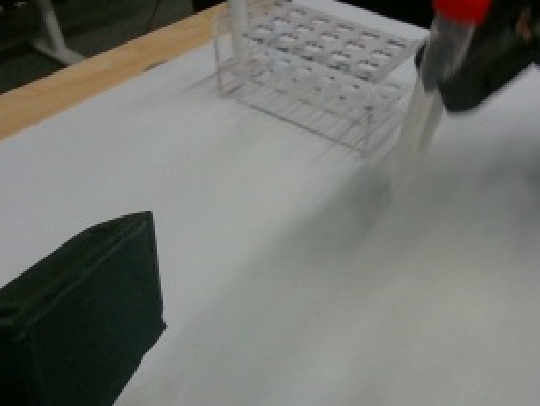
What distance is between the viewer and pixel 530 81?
17.82 inches

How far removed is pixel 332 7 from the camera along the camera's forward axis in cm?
58.9

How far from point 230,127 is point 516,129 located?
0.259 meters

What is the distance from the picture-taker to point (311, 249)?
29.3 cm

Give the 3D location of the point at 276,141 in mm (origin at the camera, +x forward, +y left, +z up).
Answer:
(377, -6, 50)

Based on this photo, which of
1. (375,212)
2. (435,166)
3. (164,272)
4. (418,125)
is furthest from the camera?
(435,166)

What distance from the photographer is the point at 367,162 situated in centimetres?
35.7

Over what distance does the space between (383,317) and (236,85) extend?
0.824 feet

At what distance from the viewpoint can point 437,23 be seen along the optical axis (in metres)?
0.177

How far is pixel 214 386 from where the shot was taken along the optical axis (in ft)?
0.754

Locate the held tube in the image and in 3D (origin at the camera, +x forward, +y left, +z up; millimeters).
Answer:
(427, 98), at (202, -73, 49)

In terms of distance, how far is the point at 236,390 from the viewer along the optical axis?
22.7 cm

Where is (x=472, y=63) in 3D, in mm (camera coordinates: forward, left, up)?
(187, -88, 61)

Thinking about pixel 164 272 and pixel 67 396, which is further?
pixel 164 272

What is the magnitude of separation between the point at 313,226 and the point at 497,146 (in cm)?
19.2

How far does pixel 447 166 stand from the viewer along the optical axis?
352 millimetres

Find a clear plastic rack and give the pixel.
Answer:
(321, 63)

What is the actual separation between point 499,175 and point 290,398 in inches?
9.62

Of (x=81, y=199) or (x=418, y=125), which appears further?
(x=81, y=199)
